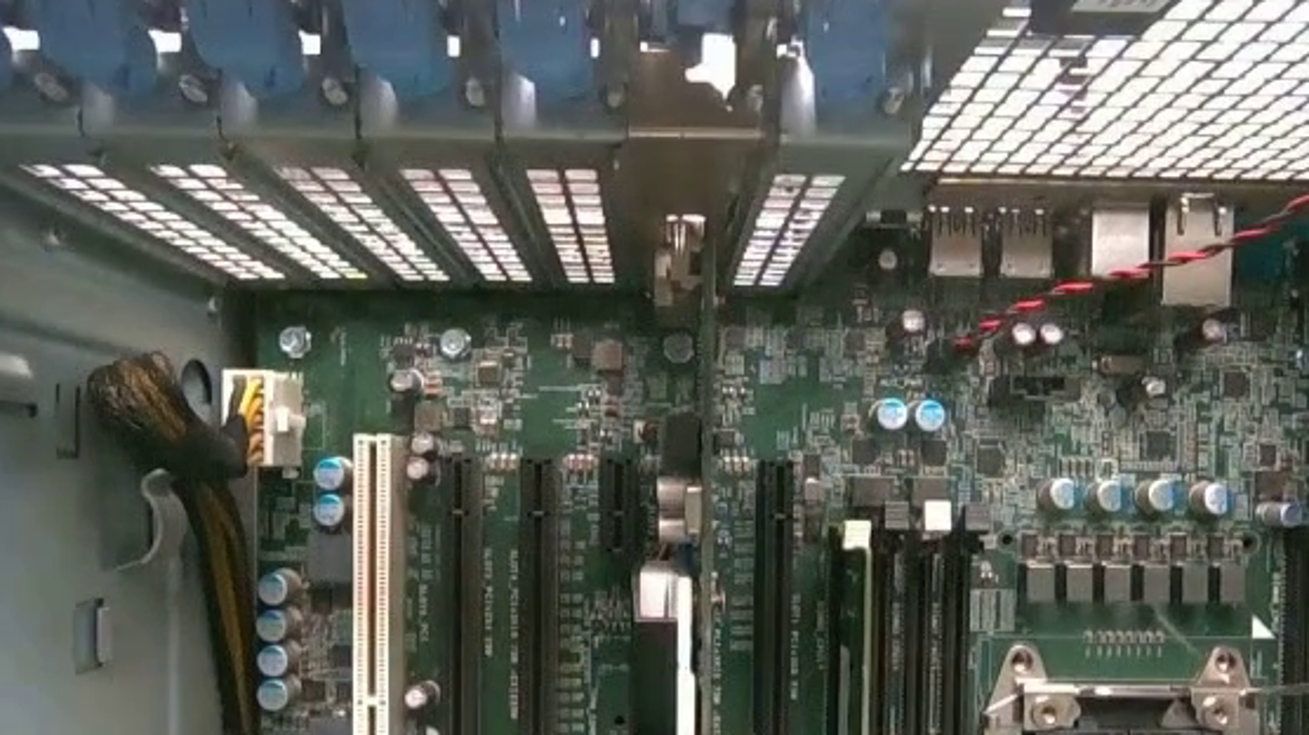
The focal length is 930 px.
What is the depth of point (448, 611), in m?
0.242
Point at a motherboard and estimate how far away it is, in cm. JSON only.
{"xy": [978, 566], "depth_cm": 24.7}
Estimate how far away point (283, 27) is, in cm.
12.4
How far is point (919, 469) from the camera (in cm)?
24.7
